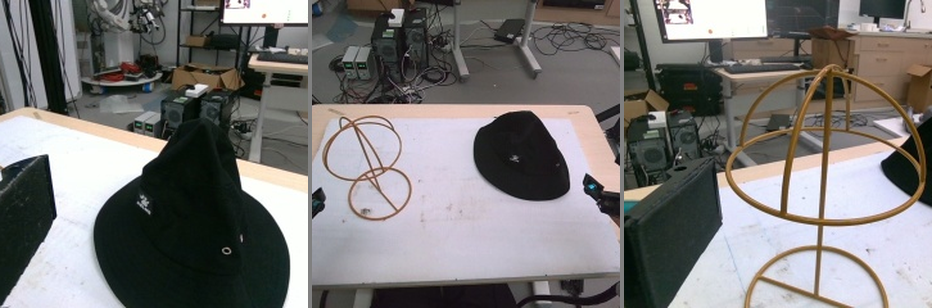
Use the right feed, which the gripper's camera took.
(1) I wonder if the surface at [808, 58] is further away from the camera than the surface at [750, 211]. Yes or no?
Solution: Yes.
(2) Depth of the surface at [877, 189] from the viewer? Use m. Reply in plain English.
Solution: It's roughly 0.51m from the lens.
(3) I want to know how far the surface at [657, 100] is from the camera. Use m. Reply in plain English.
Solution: Close to 2.71m.
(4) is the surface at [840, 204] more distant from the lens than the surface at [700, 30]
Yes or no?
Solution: No.
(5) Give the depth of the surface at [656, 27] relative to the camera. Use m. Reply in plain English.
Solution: Somewhere near 2.96m.
